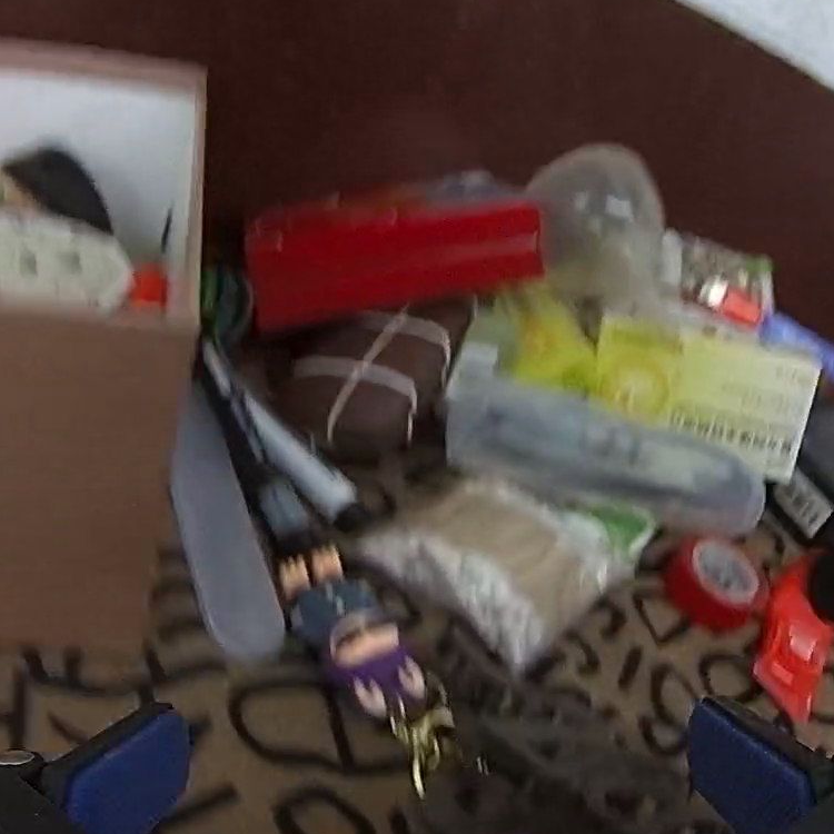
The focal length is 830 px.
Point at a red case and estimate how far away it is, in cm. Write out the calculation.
Position in the image: (330, 259)
Endpoints: (248, 275), (539, 222)
Size in pixels = sqrt((539 - 248)^2 + (275 - 222)^2) = 296 px
Actual size ≈ 13.6 cm
Depth = focal length * actual size / size in pixels = 830 * 13.6 / 296 = 38.1 cm
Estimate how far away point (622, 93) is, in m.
0.436
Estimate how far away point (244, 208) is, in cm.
43.0
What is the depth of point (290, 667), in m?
0.269
